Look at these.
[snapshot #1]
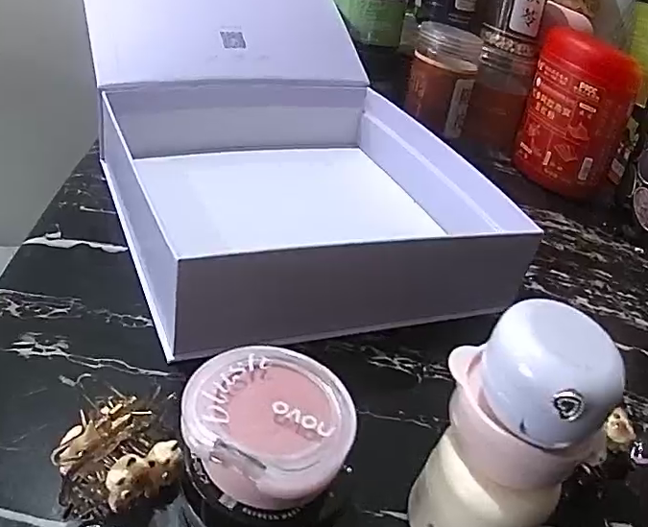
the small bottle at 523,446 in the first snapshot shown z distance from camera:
18 centimetres
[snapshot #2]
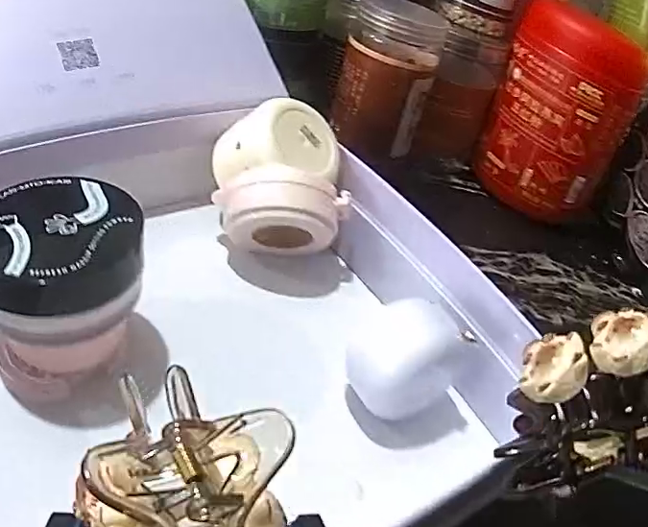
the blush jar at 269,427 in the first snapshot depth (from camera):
18 centimetres
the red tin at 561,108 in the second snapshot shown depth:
38 centimetres
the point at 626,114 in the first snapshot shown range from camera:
51 centimetres
